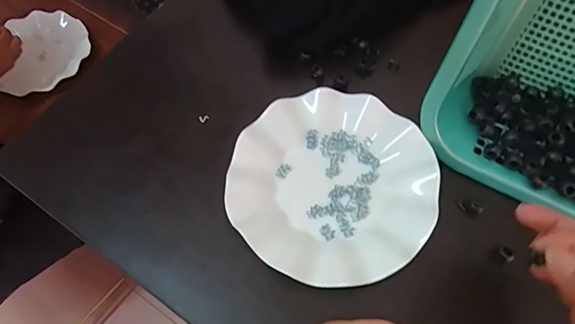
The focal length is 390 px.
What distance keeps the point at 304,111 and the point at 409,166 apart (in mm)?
114

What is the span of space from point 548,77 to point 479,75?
0.060 m

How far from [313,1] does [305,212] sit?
222 mm

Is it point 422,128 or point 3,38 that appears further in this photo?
point 3,38

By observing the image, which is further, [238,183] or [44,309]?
[44,309]

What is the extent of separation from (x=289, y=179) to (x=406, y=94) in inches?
6.52

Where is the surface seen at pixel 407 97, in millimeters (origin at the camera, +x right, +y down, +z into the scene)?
(131, -71, 429)

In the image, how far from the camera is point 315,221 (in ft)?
1.172

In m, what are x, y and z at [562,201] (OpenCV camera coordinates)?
(0.245, 0.035, 0.352)

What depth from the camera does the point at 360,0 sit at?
411mm

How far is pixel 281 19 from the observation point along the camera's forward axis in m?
0.430

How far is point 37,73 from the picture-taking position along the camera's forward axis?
70.6 cm

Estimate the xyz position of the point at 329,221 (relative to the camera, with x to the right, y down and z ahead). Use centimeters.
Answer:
(3.8, 5.3, 35.7)

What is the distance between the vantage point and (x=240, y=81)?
43.5 cm

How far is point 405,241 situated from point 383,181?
0.062 metres

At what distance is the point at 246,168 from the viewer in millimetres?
370

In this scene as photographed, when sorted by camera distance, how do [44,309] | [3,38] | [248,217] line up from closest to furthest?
[248,217] → [3,38] → [44,309]

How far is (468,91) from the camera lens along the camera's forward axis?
0.394m

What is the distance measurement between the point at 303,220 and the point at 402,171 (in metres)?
0.105

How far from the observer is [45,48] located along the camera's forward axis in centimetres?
72.8

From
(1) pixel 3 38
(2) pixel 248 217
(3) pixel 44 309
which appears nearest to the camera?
(2) pixel 248 217

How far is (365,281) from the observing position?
0.321 meters

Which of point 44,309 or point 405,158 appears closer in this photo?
point 405,158
